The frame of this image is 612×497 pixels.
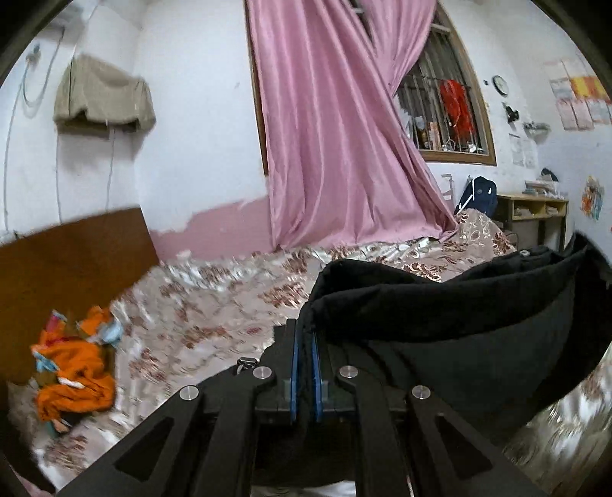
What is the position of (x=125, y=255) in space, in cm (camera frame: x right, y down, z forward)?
(-101.2, -6.1, 108.6)

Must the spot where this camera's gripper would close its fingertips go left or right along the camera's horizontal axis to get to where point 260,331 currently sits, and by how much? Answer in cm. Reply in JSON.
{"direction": "left", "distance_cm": 9.6}

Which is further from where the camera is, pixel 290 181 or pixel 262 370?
pixel 290 181

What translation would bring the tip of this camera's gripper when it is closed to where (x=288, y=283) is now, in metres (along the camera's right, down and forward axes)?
(-0.045, 0.020, 0.660)

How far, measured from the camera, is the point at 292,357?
0.086 m

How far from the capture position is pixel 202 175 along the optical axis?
4.351 feet

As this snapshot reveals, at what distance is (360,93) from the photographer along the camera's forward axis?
106.7cm

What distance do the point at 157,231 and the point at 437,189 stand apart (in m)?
1.818

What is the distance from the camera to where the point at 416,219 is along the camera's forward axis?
1287 millimetres

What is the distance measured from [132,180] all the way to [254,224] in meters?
0.971

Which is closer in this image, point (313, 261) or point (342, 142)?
point (313, 261)

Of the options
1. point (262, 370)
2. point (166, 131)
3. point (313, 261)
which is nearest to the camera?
point (262, 370)

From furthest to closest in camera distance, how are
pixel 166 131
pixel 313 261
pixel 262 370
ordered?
pixel 166 131 → pixel 313 261 → pixel 262 370

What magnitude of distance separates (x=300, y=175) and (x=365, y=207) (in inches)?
16.35

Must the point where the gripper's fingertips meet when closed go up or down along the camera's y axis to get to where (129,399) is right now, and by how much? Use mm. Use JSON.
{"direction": "down", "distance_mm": 304}

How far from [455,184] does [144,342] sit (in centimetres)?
193.6

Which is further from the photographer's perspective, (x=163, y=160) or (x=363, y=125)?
(x=163, y=160)

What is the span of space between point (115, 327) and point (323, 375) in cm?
98.8

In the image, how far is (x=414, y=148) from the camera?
110.1cm

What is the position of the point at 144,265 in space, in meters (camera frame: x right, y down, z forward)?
(-0.989, -0.009, 1.253)

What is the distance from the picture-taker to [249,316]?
62.3cm

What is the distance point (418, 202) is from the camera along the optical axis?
1266mm

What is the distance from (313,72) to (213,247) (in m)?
1.264

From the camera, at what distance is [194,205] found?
1383 millimetres

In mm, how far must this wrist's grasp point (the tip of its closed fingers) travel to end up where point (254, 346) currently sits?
371

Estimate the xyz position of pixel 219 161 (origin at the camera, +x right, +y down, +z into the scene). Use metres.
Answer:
(-0.510, -0.649, 1.302)

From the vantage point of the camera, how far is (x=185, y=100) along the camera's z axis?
1.150 meters
